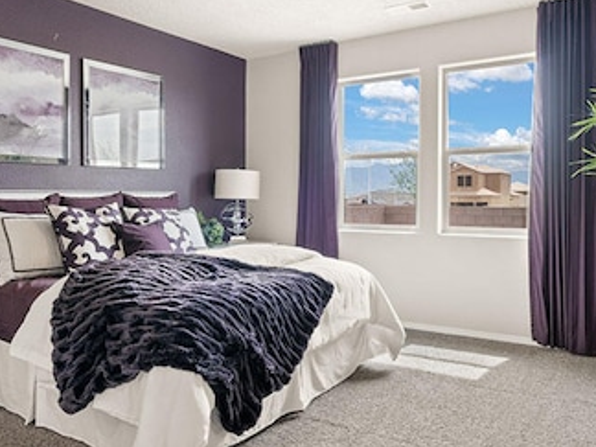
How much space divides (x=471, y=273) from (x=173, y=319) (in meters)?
2.98

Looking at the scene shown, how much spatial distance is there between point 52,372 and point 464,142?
345 centimetres

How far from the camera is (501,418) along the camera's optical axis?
2.89 m

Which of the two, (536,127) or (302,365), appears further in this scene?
(536,127)

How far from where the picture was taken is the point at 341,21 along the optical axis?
4467 mm

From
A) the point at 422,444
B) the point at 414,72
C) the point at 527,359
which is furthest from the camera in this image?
the point at 414,72

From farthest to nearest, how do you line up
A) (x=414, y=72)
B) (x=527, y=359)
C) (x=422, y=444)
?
(x=414, y=72) → (x=527, y=359) → (x=422, y=444)

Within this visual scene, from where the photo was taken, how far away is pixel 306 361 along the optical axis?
3.00 metres

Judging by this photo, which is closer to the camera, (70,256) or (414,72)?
(70,256)

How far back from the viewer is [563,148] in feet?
13.2

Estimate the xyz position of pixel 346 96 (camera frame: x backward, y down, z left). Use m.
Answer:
(-5.21, -1.17, -0.44)

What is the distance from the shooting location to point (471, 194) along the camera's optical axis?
4633 mm

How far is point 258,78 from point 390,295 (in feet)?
7.99

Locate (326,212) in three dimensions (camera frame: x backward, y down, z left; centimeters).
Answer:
(-512, -11, -25)

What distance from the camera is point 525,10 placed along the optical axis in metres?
4.19

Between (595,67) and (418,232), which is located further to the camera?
(418,232)

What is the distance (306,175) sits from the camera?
17.1 feet

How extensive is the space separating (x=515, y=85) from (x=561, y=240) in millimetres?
1232

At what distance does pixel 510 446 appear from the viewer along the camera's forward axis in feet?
8.45

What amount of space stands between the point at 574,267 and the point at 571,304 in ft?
0.84

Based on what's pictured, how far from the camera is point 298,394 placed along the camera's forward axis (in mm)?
2881

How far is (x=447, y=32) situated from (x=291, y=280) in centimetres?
273

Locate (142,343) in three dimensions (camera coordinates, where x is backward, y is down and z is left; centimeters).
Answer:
(-212, 44, 57)
